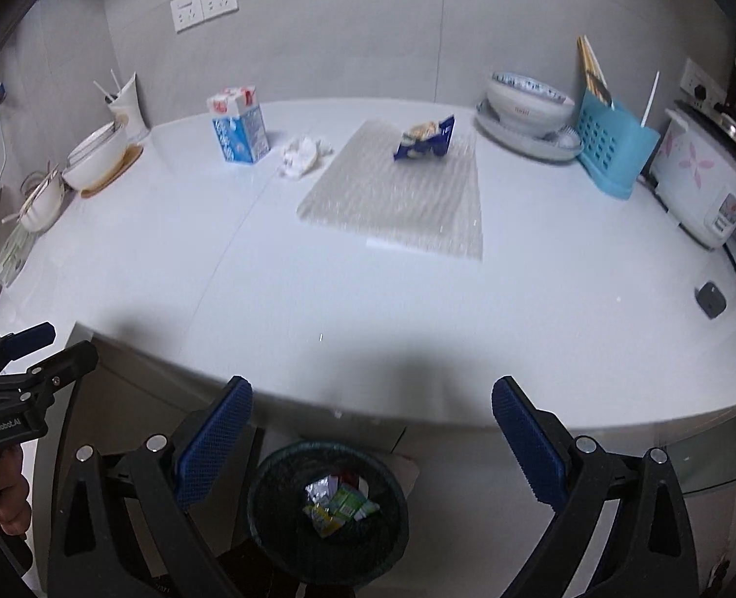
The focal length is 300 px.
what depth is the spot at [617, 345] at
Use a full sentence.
The camera sees the spot at [617, 345] at a depth of 206 millimetres.
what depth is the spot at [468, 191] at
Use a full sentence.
The camera sees the spot at [468, 191] at a depth of 315 millimetres.
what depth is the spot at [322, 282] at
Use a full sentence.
The camera sees the spot at [322, 282] at a depth of 252 millimetres.
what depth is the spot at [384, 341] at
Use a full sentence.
The camera sees the spot at [384, 341] at a depth of 222 millimetres.
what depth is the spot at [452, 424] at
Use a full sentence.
The camera sees the spot at [452, 424] at a depth of 187 millimetres.
